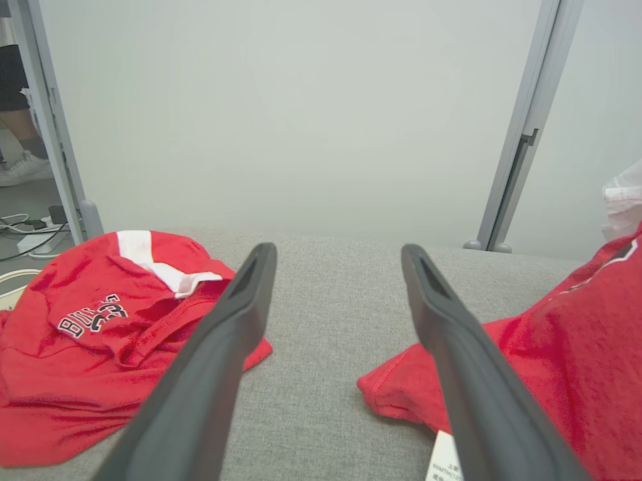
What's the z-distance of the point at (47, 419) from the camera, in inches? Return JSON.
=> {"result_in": 8.4}
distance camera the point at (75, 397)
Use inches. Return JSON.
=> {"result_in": 8.3}
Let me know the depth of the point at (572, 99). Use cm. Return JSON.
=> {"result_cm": 57.1}
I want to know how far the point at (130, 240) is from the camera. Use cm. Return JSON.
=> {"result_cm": 36.9}
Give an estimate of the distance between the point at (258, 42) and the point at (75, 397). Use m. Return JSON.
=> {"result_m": 0.634}
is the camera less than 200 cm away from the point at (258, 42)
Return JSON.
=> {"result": true}
